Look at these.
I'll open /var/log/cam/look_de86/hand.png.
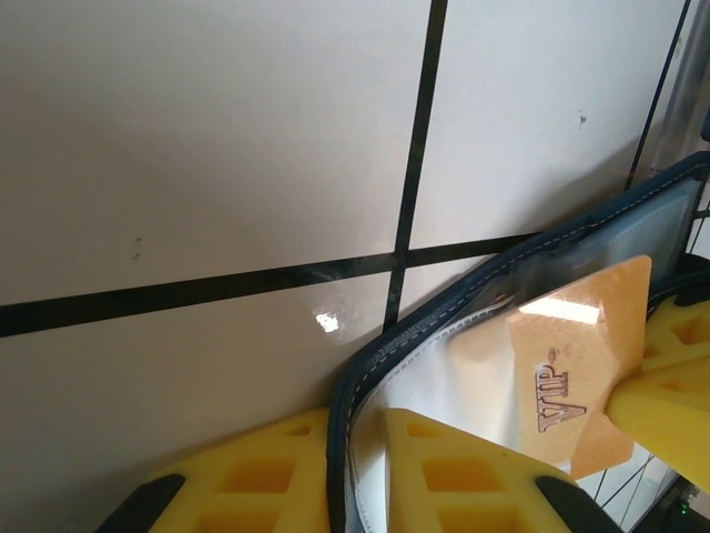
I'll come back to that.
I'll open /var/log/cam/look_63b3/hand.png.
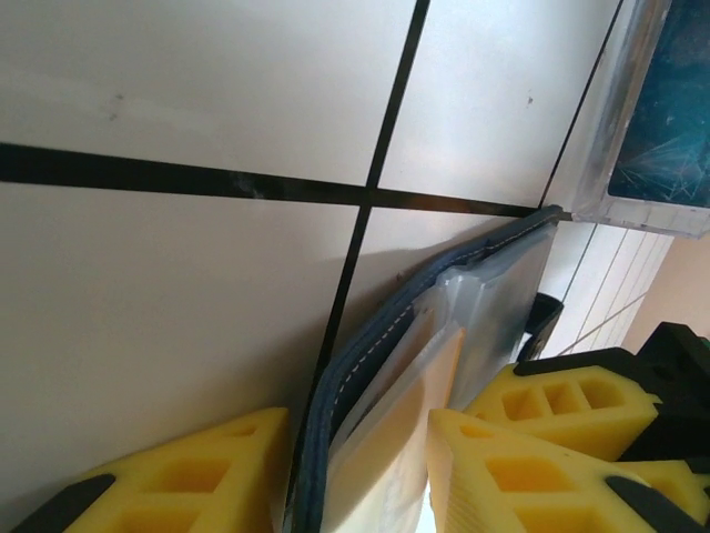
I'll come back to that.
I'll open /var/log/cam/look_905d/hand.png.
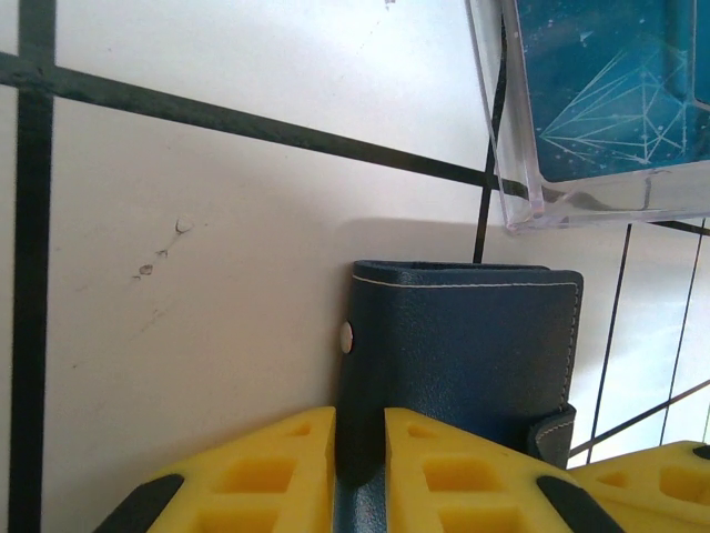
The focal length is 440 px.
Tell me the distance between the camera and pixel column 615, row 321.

187 mm.

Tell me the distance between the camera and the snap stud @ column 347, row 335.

91 mm.

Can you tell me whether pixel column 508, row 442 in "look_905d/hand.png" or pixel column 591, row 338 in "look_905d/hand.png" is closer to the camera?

Pixel column 508, row 442 in "look_905d/hand.png".

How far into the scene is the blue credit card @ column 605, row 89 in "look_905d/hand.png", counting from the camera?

100 mm.

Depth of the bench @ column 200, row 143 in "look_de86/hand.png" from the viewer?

58 mm.

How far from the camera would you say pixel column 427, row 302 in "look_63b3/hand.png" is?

111 mm.

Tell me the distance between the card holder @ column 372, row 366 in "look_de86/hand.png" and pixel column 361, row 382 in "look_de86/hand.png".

4 mm.

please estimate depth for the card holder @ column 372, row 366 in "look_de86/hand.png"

89 mm.

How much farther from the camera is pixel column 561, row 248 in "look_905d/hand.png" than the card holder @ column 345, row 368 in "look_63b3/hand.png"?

61 mm.

